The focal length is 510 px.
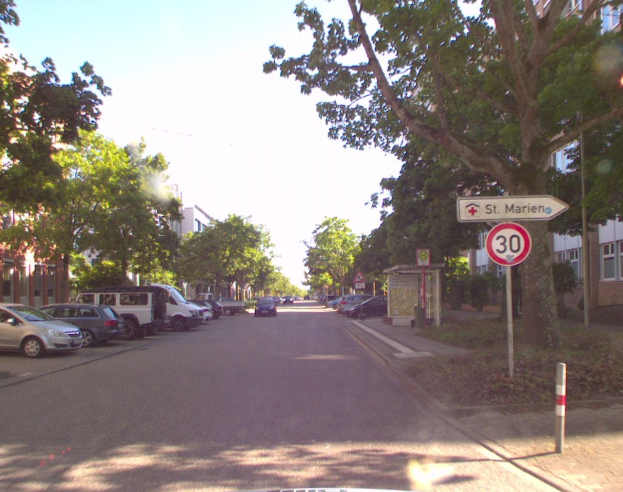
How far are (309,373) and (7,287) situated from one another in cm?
2814

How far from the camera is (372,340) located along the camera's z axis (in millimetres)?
15955

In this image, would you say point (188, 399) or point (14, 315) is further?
point (14, 315)

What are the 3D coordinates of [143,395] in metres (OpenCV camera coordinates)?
(-2.68, 2.35, 7.87)

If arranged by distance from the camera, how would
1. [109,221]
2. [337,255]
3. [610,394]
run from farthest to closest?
1. [337,255]
2. [109,221]
3. [610,394]

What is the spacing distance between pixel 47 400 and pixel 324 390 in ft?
14.4

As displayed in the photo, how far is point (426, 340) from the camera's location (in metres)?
15.1

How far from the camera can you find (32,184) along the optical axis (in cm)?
1199

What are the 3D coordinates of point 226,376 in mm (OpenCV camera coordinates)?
(-1686, 2544, 9808)

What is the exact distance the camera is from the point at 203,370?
10473mm

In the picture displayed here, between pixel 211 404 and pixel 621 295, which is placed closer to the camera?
pixel 211 404

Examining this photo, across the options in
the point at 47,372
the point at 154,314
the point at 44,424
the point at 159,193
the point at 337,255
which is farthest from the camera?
the point at 337,255

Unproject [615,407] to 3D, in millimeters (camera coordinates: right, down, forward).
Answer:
(3781, 1997, 6301)

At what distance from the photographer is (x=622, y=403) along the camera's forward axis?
6.39 metres

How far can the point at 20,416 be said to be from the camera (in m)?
6.65

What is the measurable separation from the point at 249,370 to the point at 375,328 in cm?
1161

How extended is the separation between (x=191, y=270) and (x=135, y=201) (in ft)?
78.7

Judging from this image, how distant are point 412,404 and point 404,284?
1550cm

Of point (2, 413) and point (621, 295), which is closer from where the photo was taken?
point (2, 413)

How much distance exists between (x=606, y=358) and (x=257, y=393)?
208 inches

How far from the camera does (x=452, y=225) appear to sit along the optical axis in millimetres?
20237

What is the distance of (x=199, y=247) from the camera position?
48046 mm

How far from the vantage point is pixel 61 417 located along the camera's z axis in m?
6.51
